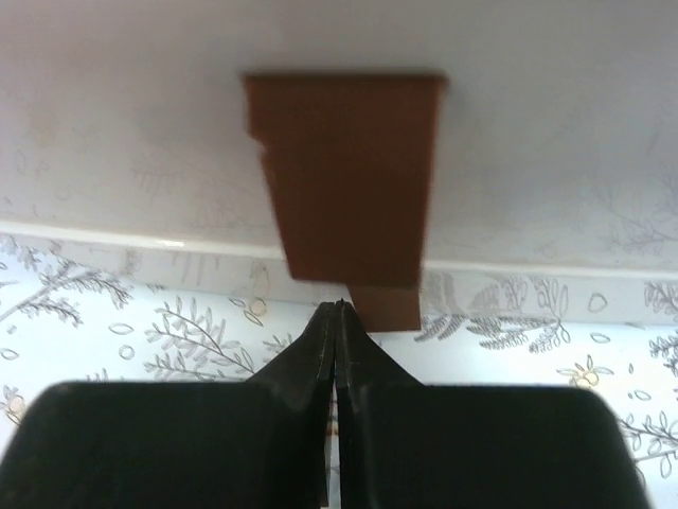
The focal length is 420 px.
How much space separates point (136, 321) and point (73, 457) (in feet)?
0.56

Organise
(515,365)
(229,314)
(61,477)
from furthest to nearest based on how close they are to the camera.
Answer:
(229,314) → (515,365) → (61,477)

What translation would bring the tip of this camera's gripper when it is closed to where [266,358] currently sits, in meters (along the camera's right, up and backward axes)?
(-0.029, -0.022, -0.024)

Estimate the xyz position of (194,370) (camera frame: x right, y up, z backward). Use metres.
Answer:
(-0.062, -0.047, -0.176)

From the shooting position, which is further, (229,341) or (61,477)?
(229,341)

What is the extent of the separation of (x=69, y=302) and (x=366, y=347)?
0.16 meters

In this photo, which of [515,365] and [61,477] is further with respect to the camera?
[515,365]

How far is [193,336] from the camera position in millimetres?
180

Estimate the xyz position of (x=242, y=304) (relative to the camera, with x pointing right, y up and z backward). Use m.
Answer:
(-0.042, -0.020, -0.181)

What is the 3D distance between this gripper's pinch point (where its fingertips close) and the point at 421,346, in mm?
41

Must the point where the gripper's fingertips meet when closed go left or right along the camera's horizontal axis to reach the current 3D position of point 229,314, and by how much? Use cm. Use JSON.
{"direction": "left", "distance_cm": 4.6}

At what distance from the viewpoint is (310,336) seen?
10.8 cm

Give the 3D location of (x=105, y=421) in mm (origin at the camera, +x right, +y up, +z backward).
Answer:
(-18, -13, -32)

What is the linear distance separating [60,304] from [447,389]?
212mm

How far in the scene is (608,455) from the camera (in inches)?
1.21

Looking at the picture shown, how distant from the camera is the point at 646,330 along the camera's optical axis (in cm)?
15.6

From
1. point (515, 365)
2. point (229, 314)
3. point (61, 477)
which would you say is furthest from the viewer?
point (229, 314)

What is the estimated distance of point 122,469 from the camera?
30mm

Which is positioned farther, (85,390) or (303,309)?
(303,309)

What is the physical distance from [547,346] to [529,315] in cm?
1.4

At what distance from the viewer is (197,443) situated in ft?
0.10

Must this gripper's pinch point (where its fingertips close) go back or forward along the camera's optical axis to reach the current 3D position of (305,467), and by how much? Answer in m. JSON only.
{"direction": "back", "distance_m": 0.091}

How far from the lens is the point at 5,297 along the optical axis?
7.80 inches

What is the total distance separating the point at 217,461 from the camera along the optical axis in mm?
30

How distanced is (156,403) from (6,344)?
0.699ft

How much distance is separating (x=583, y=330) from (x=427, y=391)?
154 millimetres

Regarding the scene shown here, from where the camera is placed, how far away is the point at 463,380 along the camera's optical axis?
0.16 metres
